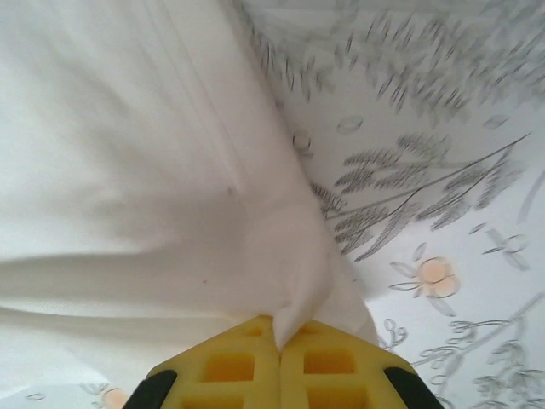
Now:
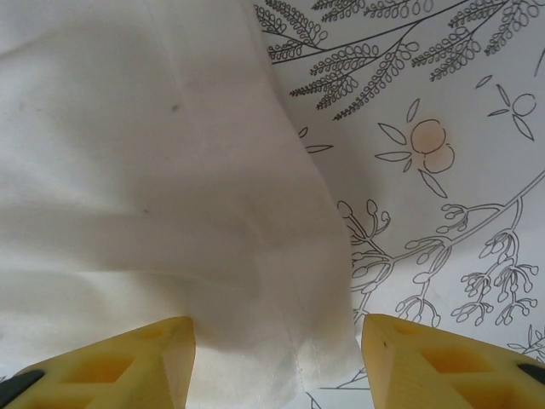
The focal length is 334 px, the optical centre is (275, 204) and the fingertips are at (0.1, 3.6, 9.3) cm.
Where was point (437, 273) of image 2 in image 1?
[451, 376]
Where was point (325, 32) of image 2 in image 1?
[345, 201]
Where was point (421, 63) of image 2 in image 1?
[422, 218]
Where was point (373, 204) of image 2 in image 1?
[390, 322]
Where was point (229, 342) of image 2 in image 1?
out of view
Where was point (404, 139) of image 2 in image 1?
[413, 273]
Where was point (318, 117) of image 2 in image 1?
[342, 260]
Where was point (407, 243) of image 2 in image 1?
[422, 352]
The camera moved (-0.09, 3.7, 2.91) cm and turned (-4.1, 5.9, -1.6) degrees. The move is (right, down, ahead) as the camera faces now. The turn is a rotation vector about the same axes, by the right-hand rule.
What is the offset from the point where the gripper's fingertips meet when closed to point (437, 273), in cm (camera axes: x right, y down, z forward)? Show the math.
In image 1: (451, 376)
Lens distortion: small
Corrected for the turn = (451, 376) rotated by (4.1, -5.9, 1.6) degrees = (400, 344)
Parallax in y = 344 - 273 = 71 px
Pixels from centre = 344 - 204 = 140 px
Depth = (focal length · move down - pixels from centre · move ahead) / parallax = (334 · 3.7 - 140 · 2.91) / 71 = (1235.8 - 407.4) / 71 = 828.4 / 71 = 11.7 cm
Right of the camera = (x - centre x) · depth / focal length = (437 - 275) · 11.7 / 334 = 5.7 cm
Down from the camera = (y - centre y) · depth / focal length = (273 - 204) · 11.7 / 334 = 2.4 cm
Offset = (right, down, depth) - fingertips = (5.7, 2.4, 11.7) - (0.1, 3.6, 9.3) = (5.6, -1.2, 2.4) cm
Would closing now pinch that exact spot? no
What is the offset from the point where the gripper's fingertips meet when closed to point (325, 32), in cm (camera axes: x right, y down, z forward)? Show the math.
In image 1: (345, 201)
Lens distortion: small
Corrected for the turn = (345, 201) rotated by (4.1, -5.9, 1.6) degrees = (310, 179)
Parallax in y = 179 - 32 = 147 px
Pixels from centre = 179 - 204 = -25 px
Depth = (focal length · move down - pixels from centre · move ahead) / parallax = (334 · 3.7 - (-25) · 2.91) / 147 = (1235.8 - (-72.75)) / 147 = 1308.55 / 147 = 8.9 cm
Right of the camera = (x - centre x) · depth / focal length = (325 - 275) · 8.9 / 334 = 1.3 cm
Down from the camera = (y - centre y) · depth / focal length = (32 - 204) · 8.9 / 334 = -4.6 cm
Offset = (right, down, depth) - fingertips = (1.3, -4.6, 8.9) - (0.1, 3.6, 9.3) = (1.2, -8.2, -0.4) cm
Would closing now pinch that exact spot? no
